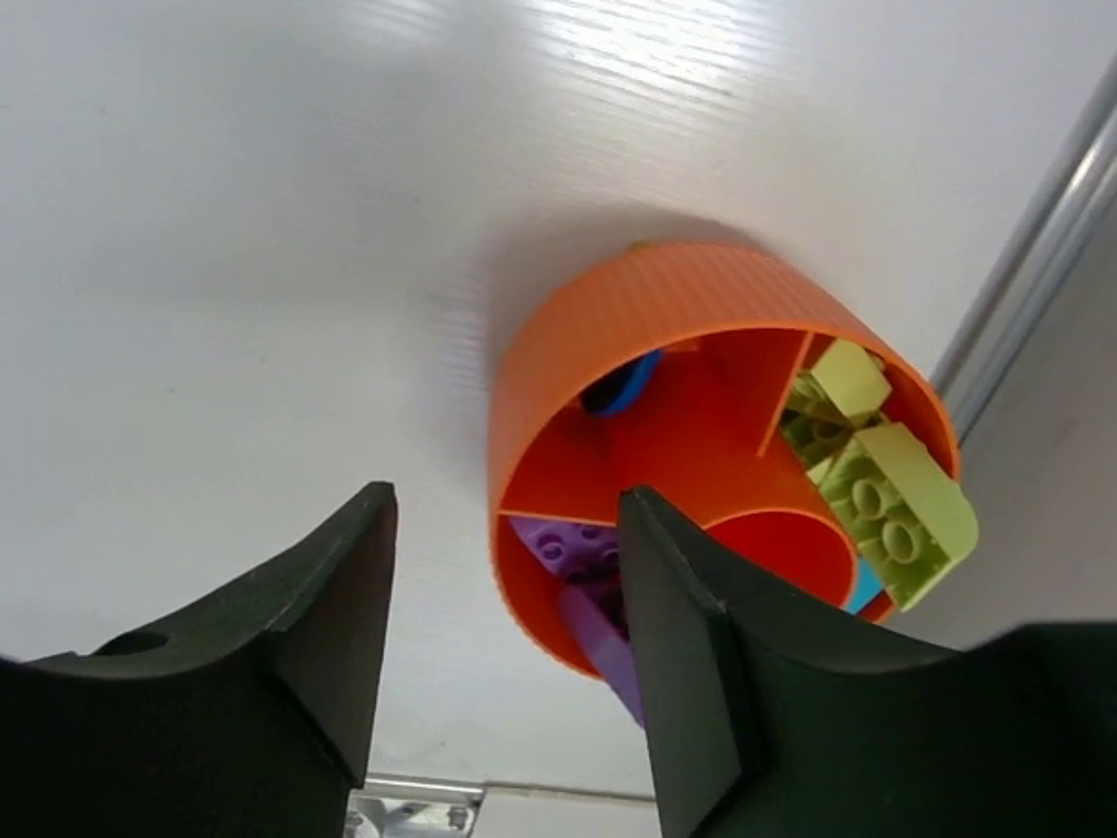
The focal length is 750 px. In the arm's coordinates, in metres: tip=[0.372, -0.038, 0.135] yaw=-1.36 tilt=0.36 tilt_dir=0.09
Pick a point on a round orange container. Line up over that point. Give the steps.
Round orange container: pixel (737, 317)
Spot straight below the gripper: (489, 252)
Gap right in the image ≈ 0.065 m
Gap up in the image ≈ 0.012 m (as if seen from straight overhead; perspective puts the point's pixel below the landing spot)
Image right, in the arm's axes = (cos(yaw), sin(yaw)) = (cos(-1.36), sin(-1.36)) = (0.209, -0.978)
Image up, in the arm's axes = (-sin(yaw), cos(yaw)) = (0.978, 0.209)
Move = gap right × image right + gap up × image up = 0.065 × (0.209, -0.978) + 0.012 × (0.978, 0.209) = (0.025, -0.061) m
Goal = tip + move = (0.372, -0.038) + (0.025, -0.061) = (0.397, -0.099) m
Distance to move = √(0.025² + (-0.061)²) = 0.066 m
Already lined up (within 0.02 m)? 0.066 ≥ 0.02, so no
